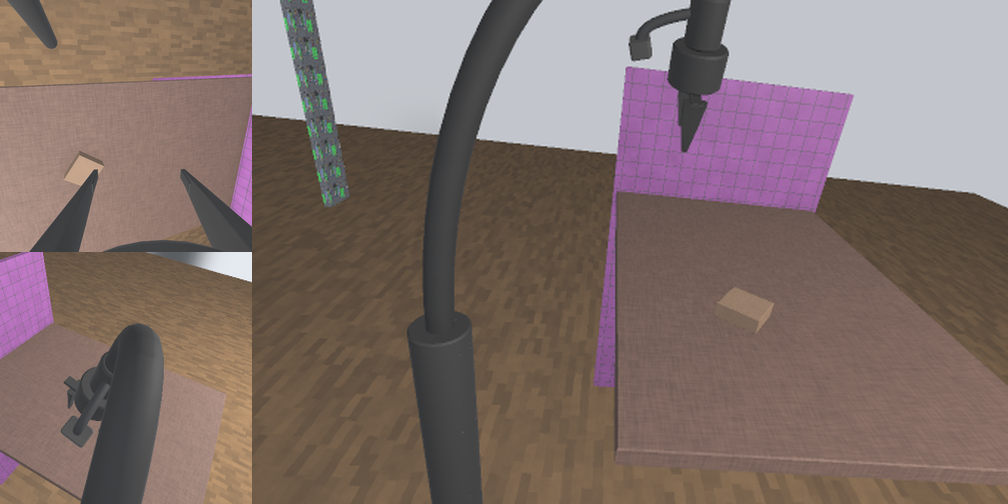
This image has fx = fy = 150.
### Please identify which of the box seen at (82, 168) and the point at (147, 215) is nearest the camera.
the box seen at (82, 168)

### Tell me the distance from the viewpoint to the point at (50, 145). (in inches)
approximately 15.9 in

### Of the point at (31, 152) and the point at (241, 61), is the latter farther from the camera?
yes

### Taking the point at (114, 93) as the closer one, how much farther is the point at (55, 55)? (in inches)
approximately 25.2 in

### How much distance separates the camera from the point at (43, 165)? (in inches)
approximately 16.2 in

